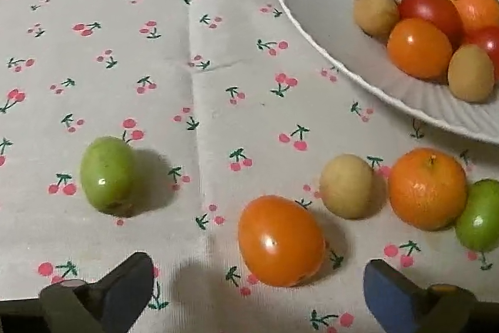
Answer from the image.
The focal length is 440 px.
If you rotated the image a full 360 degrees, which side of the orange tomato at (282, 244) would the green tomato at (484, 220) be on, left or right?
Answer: right
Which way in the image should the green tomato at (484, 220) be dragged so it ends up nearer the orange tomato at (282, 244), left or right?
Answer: left
